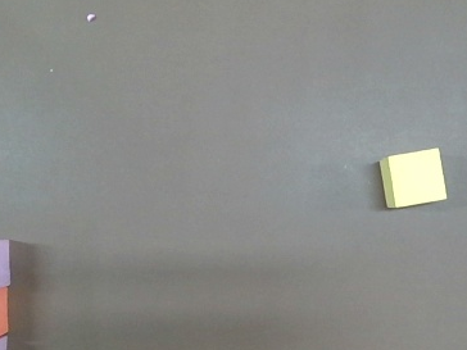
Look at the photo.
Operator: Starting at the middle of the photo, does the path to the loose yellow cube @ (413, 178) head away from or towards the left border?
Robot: Away from.
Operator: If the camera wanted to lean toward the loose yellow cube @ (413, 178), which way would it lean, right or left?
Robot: Right.
